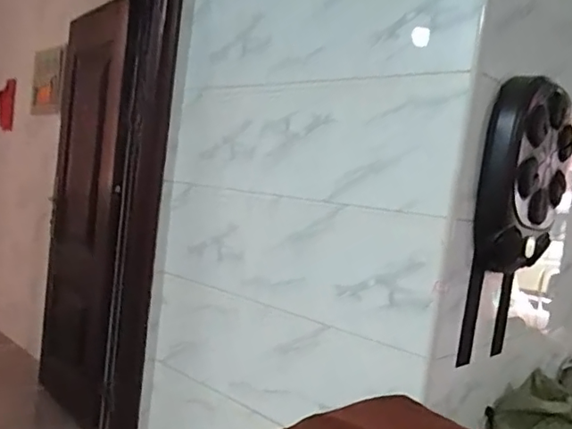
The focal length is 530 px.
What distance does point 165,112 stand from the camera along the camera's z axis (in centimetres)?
261.2

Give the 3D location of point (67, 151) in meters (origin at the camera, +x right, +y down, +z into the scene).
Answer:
(-1.006, -0.289, 2.478)

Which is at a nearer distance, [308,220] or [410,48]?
[410,48]

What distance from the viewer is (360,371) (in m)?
1.633

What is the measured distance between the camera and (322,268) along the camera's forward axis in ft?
5.833

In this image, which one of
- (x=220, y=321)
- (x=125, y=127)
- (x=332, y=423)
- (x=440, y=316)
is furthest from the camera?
(x=125, y=127)

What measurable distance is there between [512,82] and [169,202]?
4.695ft

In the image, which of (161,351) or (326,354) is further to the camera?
(161,351)

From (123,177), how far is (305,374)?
1.297m

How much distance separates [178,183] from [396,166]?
1.022m

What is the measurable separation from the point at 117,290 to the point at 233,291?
31.59 inches

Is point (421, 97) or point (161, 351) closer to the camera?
point (421, 97)

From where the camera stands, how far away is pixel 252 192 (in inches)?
80.56

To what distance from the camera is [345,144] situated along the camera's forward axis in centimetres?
171.6

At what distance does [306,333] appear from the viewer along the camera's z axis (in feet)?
5.890

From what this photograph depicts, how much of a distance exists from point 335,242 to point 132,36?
1.363 m

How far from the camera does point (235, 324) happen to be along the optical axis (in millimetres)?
2022

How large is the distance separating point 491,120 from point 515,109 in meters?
0.092

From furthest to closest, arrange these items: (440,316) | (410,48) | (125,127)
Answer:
(125,127) → (410,48) → (440,316)

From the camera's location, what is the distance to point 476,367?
5.873 ft

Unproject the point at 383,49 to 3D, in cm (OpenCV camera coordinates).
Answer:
(29.9, -50.6, 167.7)

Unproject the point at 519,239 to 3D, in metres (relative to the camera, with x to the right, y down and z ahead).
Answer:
(0.681, 0.074, 1.552)

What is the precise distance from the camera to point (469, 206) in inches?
60.02
